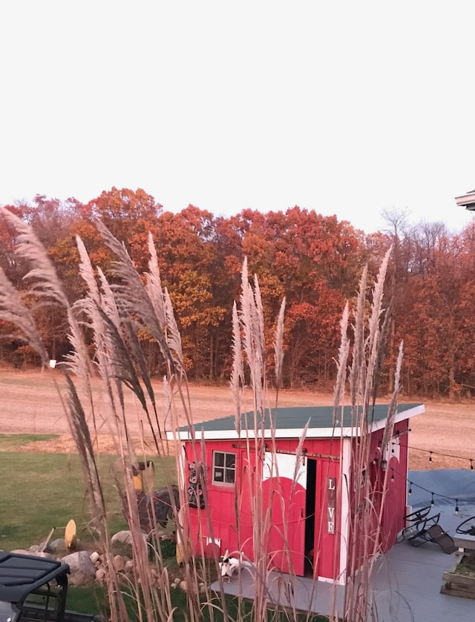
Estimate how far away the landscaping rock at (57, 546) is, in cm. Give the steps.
Edge pixels: (46, 550), (67, 550)
Actual span ≈ 28.4 cm
Span in the image = 67 − 46 = 21 px
Focal length ≈ 570 px
Distance from the camera = focal length × actual span ÷ span in the image = 570 × 28.4 ÷ 21 = 770.9 cm
